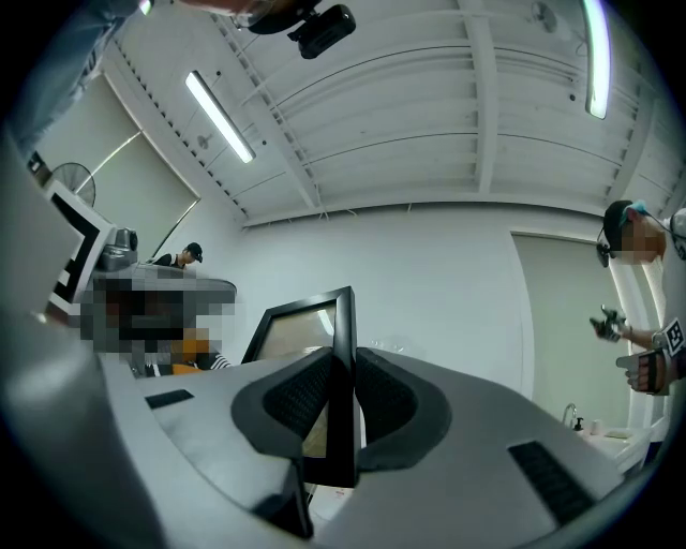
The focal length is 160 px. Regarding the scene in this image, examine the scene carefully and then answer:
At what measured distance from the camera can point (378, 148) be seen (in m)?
1.360

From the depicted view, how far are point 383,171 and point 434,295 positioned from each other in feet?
4.441

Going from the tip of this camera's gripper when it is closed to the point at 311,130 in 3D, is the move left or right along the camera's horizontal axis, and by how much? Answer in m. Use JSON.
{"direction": "left", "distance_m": 0.335}

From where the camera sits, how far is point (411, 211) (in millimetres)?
1665

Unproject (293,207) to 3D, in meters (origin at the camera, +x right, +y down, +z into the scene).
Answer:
(-0.816, -0.975, 2.420)

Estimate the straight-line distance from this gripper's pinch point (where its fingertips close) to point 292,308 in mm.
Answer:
116

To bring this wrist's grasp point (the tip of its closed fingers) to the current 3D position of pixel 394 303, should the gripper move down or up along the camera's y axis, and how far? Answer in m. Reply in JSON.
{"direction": "down", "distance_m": 0.217}

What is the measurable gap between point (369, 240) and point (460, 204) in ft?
3.577

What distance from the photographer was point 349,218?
2.009 metres

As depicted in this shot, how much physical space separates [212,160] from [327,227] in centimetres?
232.9

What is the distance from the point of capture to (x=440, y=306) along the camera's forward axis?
1.034 metres

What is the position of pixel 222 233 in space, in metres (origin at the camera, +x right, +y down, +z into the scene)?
(-2.461, -0.713, 2.768)

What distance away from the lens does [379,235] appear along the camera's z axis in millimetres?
1638

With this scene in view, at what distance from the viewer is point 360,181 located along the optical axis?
1758mm

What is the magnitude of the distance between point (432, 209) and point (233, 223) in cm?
356.3

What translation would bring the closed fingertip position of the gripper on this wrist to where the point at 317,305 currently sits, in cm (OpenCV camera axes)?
(-2.5, -0.9, 8.3)

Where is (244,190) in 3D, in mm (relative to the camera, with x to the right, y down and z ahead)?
(-1746, -1374, 2411)

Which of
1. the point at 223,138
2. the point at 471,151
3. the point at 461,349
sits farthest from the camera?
the point at 223,138

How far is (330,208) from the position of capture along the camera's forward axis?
203.0cm

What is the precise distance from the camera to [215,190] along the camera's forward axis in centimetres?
243.8

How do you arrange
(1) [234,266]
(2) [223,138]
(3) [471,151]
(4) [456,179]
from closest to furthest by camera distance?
(3) [471,151] < (4) [456,179] < (2) [223,138] < (1) [234,266]

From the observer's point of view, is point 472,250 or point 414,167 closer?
point 472,250

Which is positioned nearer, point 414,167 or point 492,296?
point 492,296

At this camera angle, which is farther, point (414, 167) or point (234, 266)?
point (234, 266)

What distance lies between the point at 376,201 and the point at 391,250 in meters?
0.657

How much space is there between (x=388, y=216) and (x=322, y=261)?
911 millimetres

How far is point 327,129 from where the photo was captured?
4.315 ft
